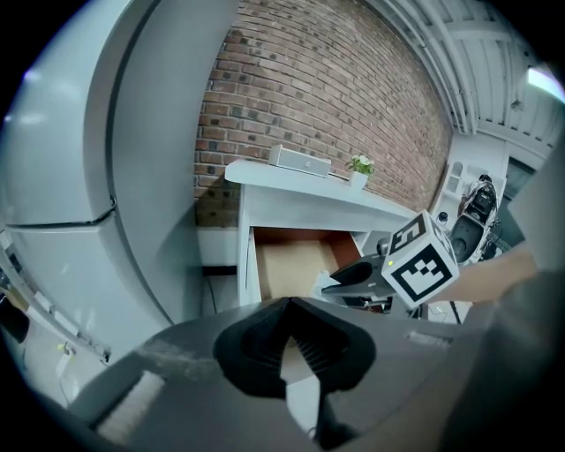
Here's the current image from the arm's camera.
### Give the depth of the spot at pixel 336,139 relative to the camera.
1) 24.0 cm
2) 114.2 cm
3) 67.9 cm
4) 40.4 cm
3)

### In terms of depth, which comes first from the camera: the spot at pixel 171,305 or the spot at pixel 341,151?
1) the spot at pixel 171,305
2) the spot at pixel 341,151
1)

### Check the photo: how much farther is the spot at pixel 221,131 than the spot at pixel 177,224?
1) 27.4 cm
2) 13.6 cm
2)

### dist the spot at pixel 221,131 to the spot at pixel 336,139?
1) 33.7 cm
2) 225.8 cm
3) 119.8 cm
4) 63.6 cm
4)

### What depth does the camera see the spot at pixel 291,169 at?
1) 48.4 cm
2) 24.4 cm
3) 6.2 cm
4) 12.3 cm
1)

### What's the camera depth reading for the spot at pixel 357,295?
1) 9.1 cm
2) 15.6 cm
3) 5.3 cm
2)

